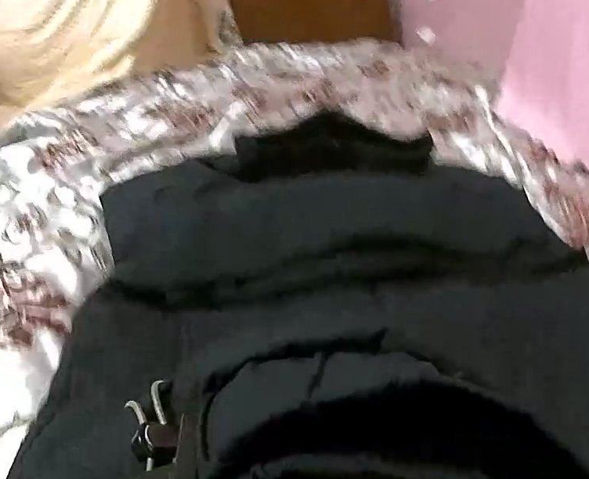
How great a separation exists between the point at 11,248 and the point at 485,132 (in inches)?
31.75

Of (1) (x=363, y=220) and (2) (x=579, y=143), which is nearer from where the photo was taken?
(1) (x=363, y=220)

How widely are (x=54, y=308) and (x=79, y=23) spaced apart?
1208 mm

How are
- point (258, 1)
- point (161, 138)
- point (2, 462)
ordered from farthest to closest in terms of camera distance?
point (258, 1) > point (161, 138) > point (2, 462)

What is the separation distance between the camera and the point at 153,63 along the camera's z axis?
1.397 meters

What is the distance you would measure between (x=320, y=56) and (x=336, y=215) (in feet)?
4.399

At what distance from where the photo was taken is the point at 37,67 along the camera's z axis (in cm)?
116.6

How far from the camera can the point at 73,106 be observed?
3.214 feet

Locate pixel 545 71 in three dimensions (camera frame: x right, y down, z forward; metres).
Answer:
(0.600, -0.405, 0.978)

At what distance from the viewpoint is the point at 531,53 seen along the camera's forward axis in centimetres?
101.1

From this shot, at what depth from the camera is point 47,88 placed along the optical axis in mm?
1169

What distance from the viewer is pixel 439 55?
1702 mm

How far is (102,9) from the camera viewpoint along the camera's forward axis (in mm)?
1280

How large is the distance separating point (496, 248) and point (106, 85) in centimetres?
104.0

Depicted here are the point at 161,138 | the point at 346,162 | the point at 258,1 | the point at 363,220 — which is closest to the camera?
the point at 363,220

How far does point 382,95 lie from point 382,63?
0.319 meters

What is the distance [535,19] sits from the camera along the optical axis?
0.984 metres

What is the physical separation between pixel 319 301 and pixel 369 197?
13.6cm

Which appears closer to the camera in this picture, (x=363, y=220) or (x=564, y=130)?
(x=363, y=220)

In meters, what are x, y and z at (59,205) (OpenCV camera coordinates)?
(-0.294, -0.049, 0.559)

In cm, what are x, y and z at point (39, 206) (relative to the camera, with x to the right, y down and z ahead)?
(-31.9, -4.9, 54.9)

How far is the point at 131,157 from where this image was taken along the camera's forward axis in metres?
0.718

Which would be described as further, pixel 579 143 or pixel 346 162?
pixel 579 143
